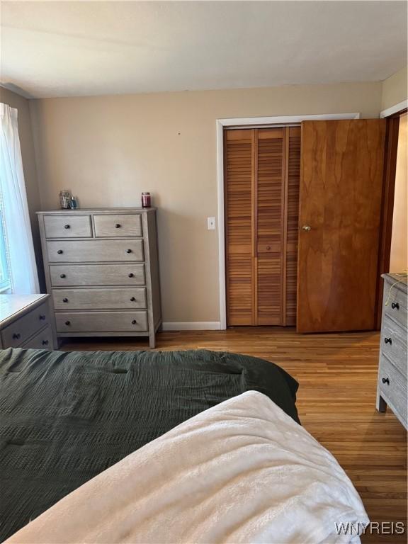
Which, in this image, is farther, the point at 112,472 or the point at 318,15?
the point at 318,15

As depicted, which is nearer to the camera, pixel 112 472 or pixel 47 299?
pixel 112 472

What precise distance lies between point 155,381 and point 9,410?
50cm

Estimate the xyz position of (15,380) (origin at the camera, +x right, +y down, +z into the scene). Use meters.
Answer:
(-0.72, 0.41, 1.42)

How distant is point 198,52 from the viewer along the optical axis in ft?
7.98

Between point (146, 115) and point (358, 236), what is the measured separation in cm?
226

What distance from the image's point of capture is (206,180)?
3516 mm

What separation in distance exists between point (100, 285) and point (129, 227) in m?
0.58

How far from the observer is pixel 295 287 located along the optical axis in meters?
3.73

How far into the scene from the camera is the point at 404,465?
187 cm

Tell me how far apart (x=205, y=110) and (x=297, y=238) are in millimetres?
1468

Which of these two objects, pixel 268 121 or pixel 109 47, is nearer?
pixel 109 47

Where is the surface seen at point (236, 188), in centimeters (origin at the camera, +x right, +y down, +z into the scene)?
(31, -80, 355)

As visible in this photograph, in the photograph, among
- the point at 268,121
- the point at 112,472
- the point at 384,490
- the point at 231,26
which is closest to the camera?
the point at 112,472

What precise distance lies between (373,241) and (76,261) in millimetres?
2707

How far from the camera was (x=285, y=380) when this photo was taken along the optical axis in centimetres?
162

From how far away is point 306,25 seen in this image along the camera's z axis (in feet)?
6.85

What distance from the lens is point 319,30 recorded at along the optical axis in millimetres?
2162

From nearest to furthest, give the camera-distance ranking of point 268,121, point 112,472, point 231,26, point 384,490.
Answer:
1. point 112,472
2. point 384,490
3. point 231,26
4. point 268,121

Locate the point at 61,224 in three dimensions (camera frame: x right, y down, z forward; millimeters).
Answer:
(-1225, -404, 3191)

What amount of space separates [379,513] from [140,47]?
2.80 metres

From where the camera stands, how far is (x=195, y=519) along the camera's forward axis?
2.55 feet

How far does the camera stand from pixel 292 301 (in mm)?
3756
